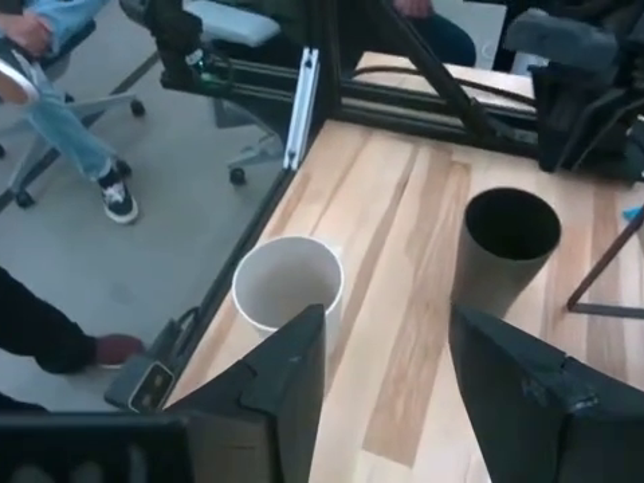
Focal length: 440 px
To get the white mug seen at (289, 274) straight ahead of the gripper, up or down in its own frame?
down
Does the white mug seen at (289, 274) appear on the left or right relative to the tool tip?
left
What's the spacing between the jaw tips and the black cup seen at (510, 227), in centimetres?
30.8 cm
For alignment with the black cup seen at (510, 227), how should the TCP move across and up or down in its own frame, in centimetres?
13.4 cm to the right, 6.6 cm down
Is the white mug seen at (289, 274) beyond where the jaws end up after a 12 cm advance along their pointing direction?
yes
